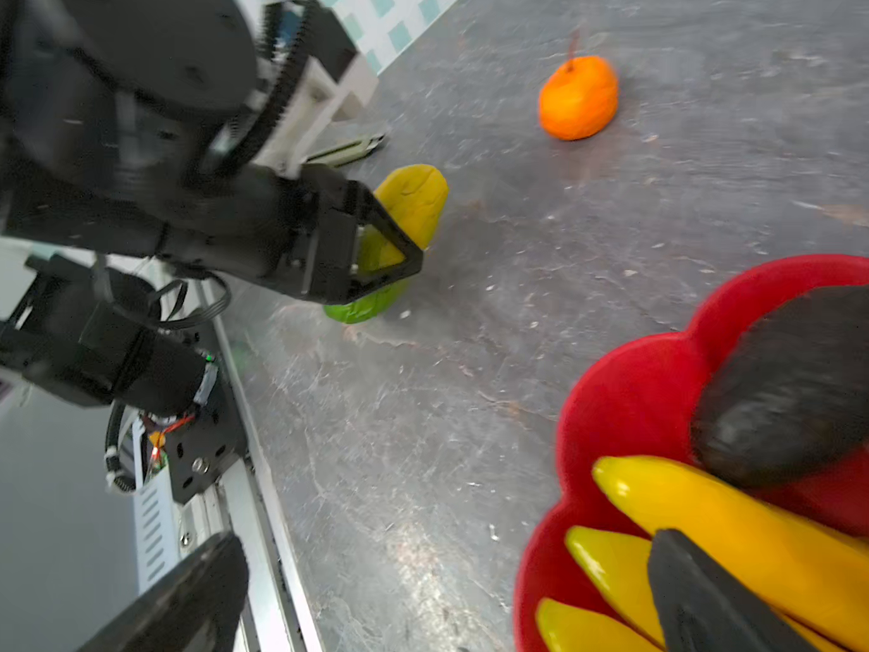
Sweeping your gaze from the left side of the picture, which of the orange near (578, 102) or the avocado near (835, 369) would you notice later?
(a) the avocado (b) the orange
a
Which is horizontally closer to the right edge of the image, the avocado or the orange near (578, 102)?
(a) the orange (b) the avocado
b
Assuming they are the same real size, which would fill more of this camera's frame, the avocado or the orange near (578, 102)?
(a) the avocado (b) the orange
a
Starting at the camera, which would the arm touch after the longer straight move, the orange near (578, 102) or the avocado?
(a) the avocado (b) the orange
b
